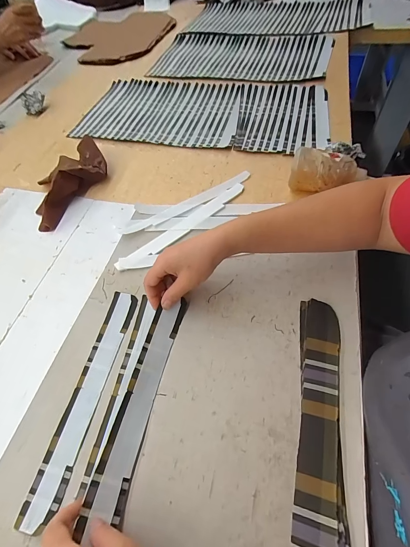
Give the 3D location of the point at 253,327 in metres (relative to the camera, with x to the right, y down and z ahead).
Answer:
(0.062, 0.069, 0.368)

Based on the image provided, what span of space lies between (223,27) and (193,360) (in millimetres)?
1079

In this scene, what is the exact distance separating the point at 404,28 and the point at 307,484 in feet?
3.672

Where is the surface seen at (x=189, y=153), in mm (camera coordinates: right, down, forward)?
(-31, -245, 587)

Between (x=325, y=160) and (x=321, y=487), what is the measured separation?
16.37 inches

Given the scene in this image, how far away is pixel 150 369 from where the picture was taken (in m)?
0.342

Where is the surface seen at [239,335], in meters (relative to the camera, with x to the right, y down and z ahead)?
(0.044, 0.079, 0.363)

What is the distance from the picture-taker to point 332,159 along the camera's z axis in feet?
1.440

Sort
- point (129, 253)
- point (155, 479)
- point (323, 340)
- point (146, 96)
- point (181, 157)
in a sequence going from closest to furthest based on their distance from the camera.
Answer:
point (155, 479)
point (323, 340)
point (129, 253)
point (181, 157)
point (146, 96)

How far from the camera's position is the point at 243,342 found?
1.173 feet

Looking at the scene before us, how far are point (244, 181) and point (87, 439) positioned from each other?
0.452m

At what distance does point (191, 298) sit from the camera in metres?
0.400

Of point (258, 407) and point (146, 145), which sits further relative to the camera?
point (146, 145)

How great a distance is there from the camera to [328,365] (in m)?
0.322

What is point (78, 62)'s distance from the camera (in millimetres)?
848

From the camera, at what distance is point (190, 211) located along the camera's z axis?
49.3 cm

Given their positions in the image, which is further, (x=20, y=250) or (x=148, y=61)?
(x=148, y=61)

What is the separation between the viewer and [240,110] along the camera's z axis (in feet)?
2.153

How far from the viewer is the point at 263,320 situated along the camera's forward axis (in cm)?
37.1

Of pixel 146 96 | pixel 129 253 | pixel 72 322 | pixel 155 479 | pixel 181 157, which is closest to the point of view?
pixel 155 479

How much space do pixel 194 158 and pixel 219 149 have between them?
55 millimetres

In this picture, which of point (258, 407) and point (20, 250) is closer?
point (258, 407)

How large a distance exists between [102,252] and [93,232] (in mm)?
51
